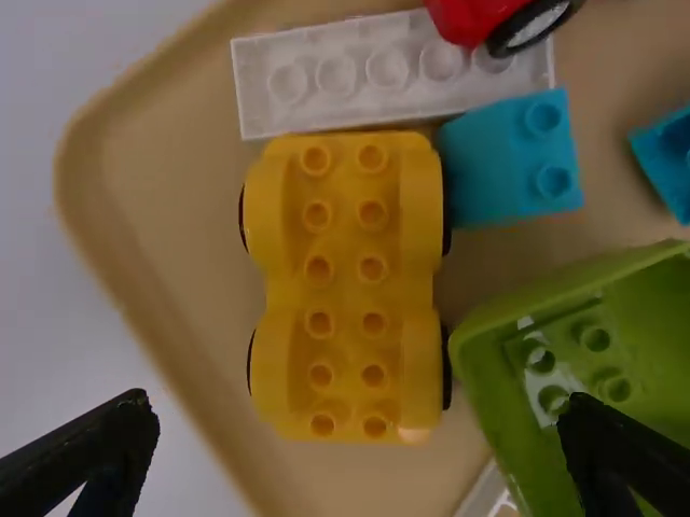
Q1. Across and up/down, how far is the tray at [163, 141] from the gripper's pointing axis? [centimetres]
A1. left: 7.0 centimeters, up: 4.5 centimeters

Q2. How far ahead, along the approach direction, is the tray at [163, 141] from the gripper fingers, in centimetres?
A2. about 8.6 centimeters

